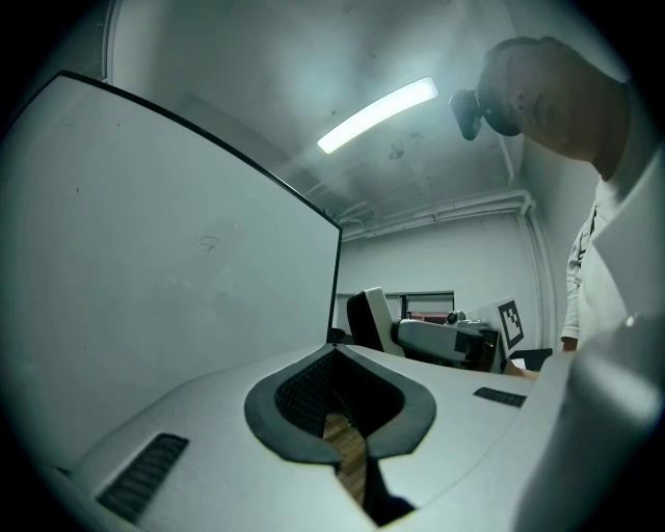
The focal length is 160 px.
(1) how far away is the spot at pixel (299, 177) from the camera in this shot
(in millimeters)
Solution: 2585mm
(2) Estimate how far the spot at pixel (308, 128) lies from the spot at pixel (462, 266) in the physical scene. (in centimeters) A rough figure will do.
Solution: 289cm
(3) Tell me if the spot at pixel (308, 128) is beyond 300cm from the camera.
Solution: No
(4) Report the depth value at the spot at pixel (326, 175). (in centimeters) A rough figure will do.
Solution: 243cm
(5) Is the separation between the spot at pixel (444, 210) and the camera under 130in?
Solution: Yes
